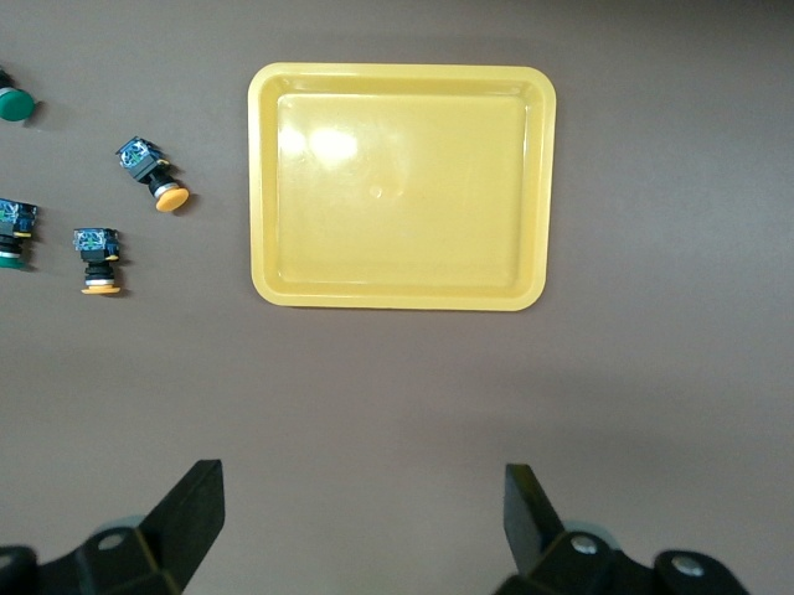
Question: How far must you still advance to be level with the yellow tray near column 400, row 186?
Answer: The forward offset of the yellow tray near column 400, row 186 from the gripper's fingertips along the tool axis is 16.3 in.

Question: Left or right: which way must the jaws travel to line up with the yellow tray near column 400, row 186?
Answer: Relative to the gripper, the yellow tray near column 400, row 186 is on the right.

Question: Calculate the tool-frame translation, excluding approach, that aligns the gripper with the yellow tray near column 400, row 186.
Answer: To line the gripper up with the yellow tray near column 400, row 186 in its own frame, it should move 0.6 in to the right and 5.7 in up.

